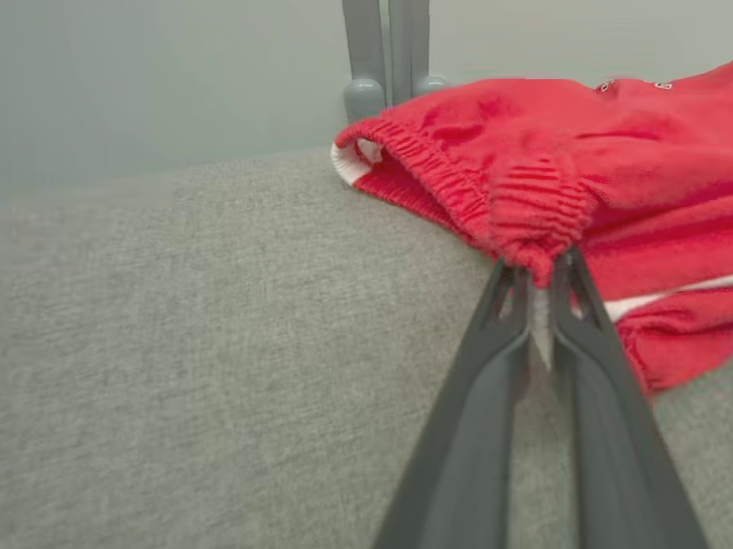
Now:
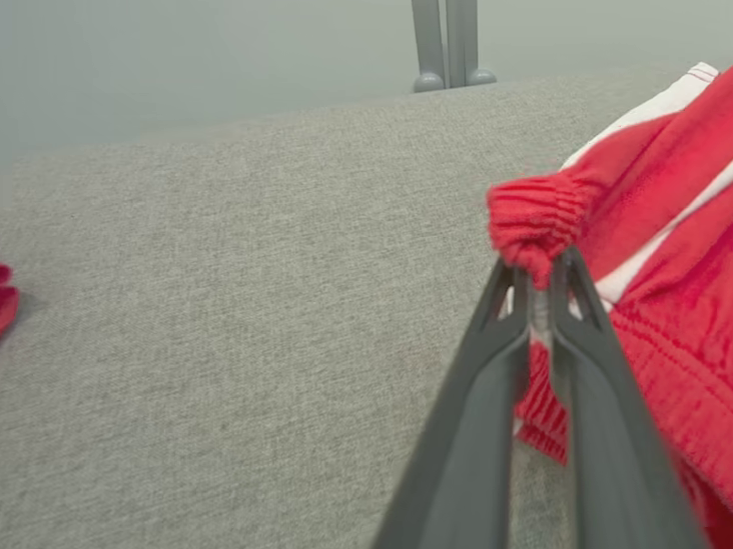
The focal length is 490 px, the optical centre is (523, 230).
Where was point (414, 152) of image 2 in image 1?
[297, 329]
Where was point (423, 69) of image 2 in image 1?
[356, 72]
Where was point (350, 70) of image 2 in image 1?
[257, 71]
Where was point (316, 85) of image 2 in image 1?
[209, 89]
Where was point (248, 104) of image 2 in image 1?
[111, 113]
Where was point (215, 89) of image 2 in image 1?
[61, 93]
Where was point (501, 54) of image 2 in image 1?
[459, 58]
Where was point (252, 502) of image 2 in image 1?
out of view
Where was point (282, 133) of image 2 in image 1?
[62, 263]
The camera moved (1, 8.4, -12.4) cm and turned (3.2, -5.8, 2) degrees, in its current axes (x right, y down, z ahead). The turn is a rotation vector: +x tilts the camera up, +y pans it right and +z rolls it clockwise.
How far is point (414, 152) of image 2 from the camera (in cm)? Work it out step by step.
Match in image 1: (297, 329)
Lens distortion: small
With the camera's turn undone = (297, 329) rotated by (-3.2, 5.8, -2) degrees = (356, 360)
Shift in y = 360 - 152 = 208 px
Pixels from centre = 360 - 230 = 130 px
Depth = (focal length * move down - pixels from centre * move ahead) / shift = (490 * 8.4 - 130 * (-12.4)) / 208 = (4116 - (-1612)) / 208 = 5728 / 208 = 27.5 cm
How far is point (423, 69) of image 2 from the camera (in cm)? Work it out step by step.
Match in image 1: (356, 72)
Lens distortion: small
With the camera's turn undone = (356, 72) rotated by (-3.2, 5.8, -2) degrees = (407, 111)
Shift in y = 111 - 69 = 42 px
Pixels from centre = 111 - 230 = -119 px
Depth = (focal length * move down - pixels from centre * move ahead) / shift = (490 * 8.4 - (-119) * (-12.4)) / 42 = (4116 - 1475.6) / 42 = 2640.4 / 42 = 62.9 cm
